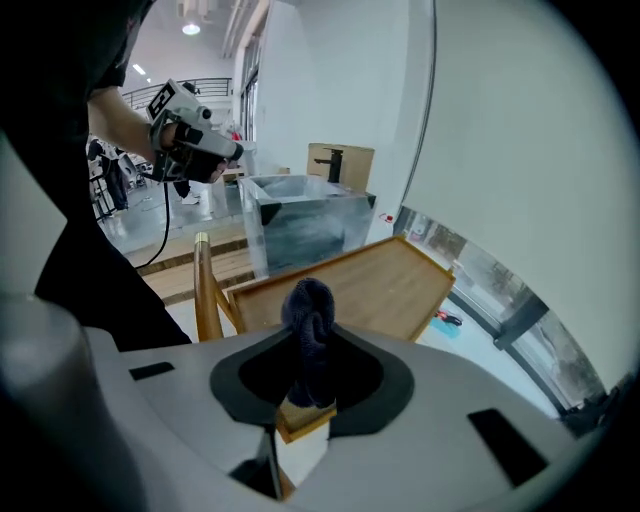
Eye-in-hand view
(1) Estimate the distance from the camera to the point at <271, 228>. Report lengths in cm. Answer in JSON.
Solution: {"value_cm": 44.2}
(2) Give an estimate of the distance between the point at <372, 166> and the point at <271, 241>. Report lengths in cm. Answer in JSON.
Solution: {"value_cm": 57.4}
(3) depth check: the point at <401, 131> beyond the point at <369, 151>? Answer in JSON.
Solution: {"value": false}
